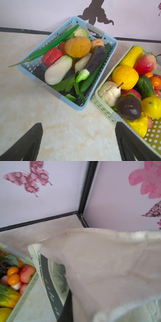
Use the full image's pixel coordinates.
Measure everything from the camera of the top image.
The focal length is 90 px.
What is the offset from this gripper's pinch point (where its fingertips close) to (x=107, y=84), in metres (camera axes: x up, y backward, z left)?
(0.035, -0.174, -0.082)

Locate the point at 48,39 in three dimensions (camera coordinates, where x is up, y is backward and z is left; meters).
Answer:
(0.127, -0.288, 0.106)

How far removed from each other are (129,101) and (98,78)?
94 mm

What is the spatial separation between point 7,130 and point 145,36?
0.765 metres

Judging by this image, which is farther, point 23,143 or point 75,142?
point 75,142

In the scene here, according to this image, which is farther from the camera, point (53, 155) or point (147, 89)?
point (147, 89)

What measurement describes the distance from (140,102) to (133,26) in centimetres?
43.2

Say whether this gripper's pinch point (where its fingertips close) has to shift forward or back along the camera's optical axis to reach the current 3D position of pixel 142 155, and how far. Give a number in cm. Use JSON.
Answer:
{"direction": "back", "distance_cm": 4.0}

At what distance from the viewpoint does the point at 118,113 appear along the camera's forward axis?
271 millimetres

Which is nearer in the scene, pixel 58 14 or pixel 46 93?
pixel 46 93

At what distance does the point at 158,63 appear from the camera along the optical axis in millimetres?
353

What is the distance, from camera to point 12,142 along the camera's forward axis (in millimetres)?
236

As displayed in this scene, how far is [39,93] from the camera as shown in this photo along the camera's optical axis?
0.296 meters

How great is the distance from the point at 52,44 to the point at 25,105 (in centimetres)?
19.4

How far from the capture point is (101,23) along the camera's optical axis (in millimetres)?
443

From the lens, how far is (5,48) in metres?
0.335

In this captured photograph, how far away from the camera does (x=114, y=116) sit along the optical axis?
0.229m

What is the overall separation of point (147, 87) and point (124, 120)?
0.441 feet

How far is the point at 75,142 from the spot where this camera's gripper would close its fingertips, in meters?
0.205

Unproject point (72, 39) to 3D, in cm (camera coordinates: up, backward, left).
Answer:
(12.1, -27.9, 2.6)

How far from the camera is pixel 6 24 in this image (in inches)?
14.87

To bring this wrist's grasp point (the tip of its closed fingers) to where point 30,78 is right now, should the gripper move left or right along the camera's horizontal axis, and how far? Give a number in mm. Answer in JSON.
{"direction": "left", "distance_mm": 124}

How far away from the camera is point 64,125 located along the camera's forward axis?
0.899 feet

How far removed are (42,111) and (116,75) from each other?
0.248 meters

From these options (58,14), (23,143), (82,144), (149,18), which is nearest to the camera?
(23,143)

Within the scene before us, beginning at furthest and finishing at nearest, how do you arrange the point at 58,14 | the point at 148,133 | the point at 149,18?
the point at 149,18 > the point at 58,14 > the point at 148,133

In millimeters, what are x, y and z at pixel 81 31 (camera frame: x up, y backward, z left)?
(168, -321, -4)
